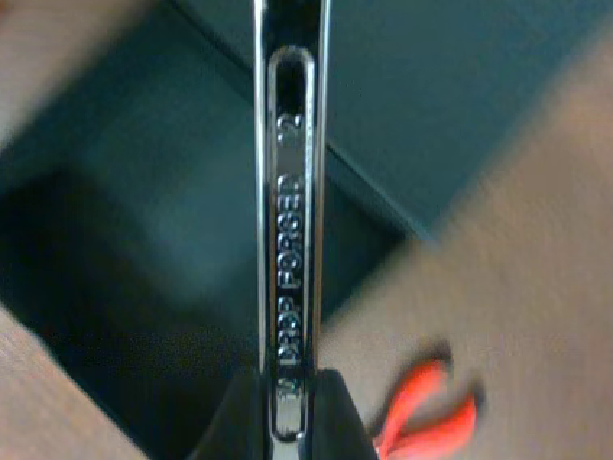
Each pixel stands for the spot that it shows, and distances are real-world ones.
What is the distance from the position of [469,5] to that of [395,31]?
0.236ft

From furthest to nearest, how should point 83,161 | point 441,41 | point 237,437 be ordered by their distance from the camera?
point 83,161 > point 441,41 > point 237,437

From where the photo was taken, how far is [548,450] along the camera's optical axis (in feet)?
1.070

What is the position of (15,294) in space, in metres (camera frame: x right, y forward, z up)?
(-0.162, 0.253, -0.036)

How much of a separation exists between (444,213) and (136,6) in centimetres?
25.3

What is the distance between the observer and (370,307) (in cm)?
32.4

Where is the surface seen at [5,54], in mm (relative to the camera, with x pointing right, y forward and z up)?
(-214, 320, 125)

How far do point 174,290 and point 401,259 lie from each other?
157 millimetres

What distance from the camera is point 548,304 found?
0.326 metres

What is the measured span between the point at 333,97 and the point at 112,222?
0.177 meters

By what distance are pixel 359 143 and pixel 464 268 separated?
133 mm

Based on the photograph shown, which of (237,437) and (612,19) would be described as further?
(612,19)

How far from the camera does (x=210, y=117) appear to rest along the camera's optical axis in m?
0.320

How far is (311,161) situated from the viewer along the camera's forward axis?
2.98 inches

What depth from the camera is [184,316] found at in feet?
1.052

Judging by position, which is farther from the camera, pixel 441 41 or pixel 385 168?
pixel 441 41

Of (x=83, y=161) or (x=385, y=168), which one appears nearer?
(x=385, y=168)

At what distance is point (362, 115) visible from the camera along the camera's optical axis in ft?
0.832

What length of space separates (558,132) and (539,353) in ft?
0.499

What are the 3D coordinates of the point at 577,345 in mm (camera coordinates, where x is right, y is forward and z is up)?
(184, 326, -78)

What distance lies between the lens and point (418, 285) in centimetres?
32.5

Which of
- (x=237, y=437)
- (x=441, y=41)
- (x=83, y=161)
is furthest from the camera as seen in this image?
(x=83, y=161)

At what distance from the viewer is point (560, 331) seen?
0.326m
